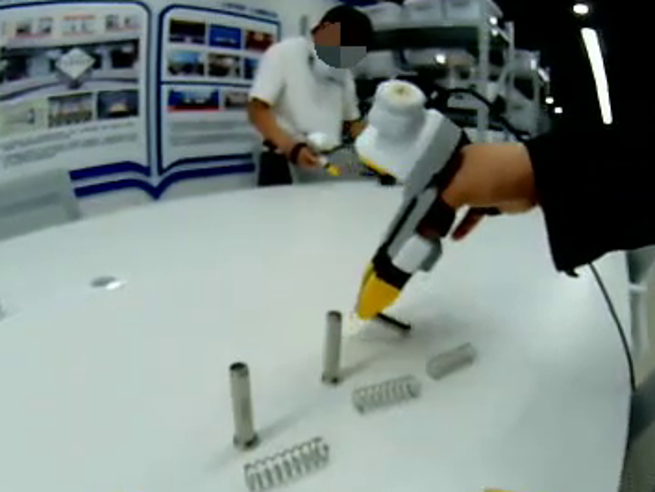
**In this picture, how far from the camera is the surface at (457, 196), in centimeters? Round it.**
~29 centimeters.

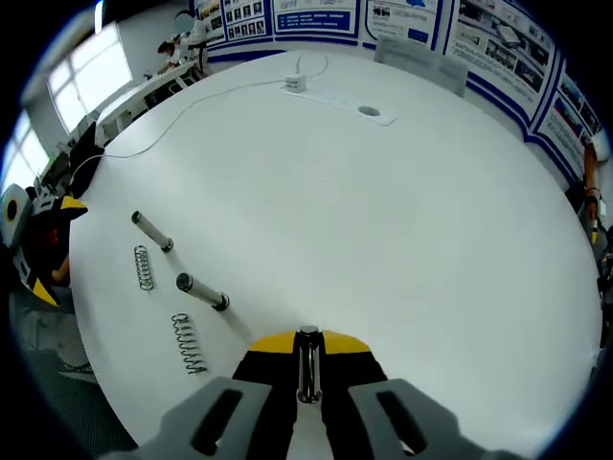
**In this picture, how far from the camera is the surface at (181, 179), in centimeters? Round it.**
~23 centimeters.

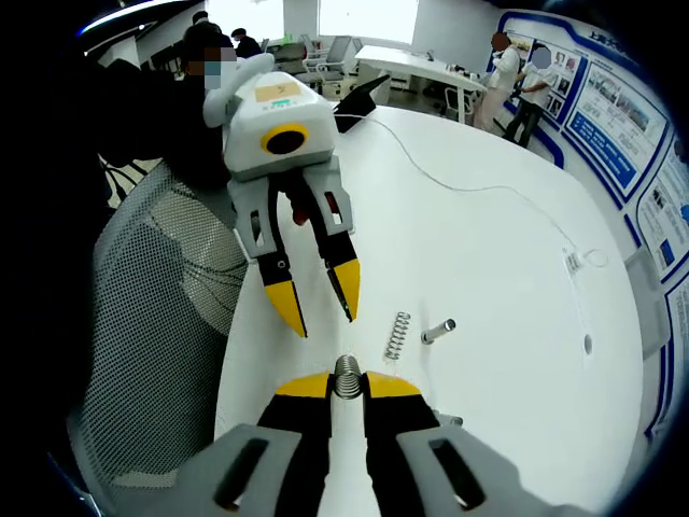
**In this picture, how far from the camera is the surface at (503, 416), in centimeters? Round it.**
~19 centimeters.

